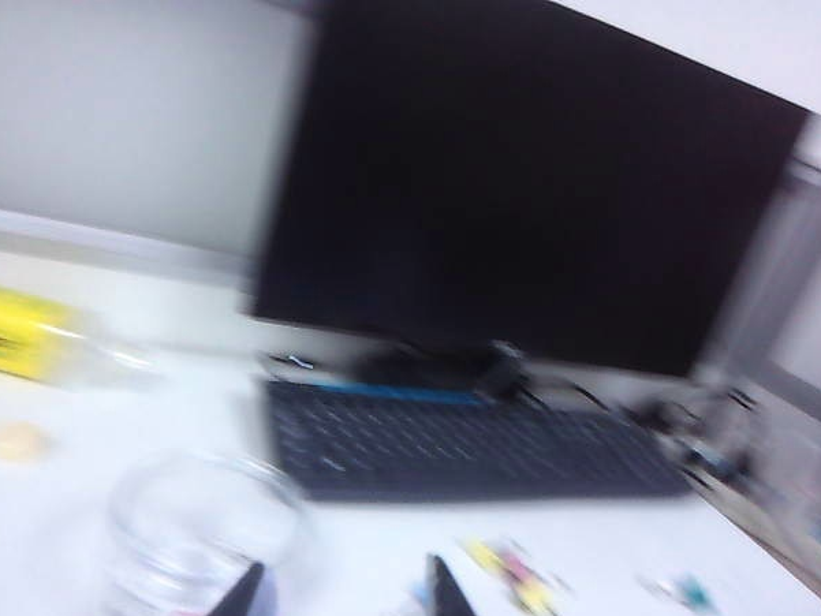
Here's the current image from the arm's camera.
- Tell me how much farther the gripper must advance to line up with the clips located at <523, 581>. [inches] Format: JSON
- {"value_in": 9.3}
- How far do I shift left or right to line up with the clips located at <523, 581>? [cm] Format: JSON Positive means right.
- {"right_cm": 8.6}
